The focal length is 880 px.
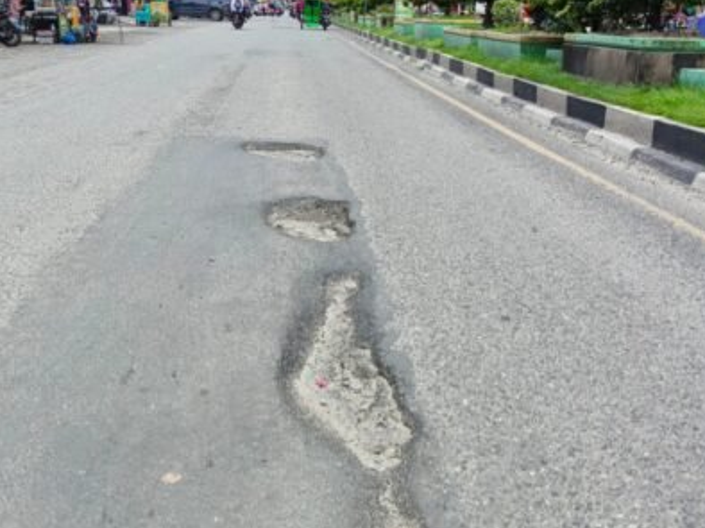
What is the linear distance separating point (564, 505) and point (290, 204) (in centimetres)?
342

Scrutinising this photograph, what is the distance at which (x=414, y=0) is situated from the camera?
32038 millimetres

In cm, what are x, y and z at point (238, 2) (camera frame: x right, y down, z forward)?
(-526, -1206, 4173)

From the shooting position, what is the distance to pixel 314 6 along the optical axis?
162 ft

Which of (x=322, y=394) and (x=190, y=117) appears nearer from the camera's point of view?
(x=322, y=394)

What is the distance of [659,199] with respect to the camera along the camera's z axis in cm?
593

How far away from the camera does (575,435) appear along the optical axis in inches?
100

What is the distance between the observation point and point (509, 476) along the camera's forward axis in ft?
7.63

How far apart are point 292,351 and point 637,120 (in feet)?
18.8

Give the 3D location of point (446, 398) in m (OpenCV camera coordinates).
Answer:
(0.30, 0.43, 2.79)

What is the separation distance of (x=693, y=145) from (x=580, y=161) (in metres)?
0.87

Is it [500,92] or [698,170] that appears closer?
[698,170]

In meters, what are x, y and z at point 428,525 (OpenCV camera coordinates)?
(0.18, 0.63, 2.11)

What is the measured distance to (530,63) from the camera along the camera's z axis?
1398 cm

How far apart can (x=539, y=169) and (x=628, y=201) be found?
1.16 m

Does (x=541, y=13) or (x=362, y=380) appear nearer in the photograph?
(x=362, y=380)

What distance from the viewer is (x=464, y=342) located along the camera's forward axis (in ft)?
10.7

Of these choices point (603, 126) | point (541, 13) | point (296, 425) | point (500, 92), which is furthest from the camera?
point (541, 13)

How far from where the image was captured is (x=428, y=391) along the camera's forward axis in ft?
9.30

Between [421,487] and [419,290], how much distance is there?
64.3 inches

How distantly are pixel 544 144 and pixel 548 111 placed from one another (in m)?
2.09

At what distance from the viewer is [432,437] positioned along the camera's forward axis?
2.53 metres

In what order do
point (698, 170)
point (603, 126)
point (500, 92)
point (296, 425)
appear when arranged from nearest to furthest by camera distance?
1. point (296, 425)
2. point (698, 170)
3. point (603, 126)
4. point (500, 92)
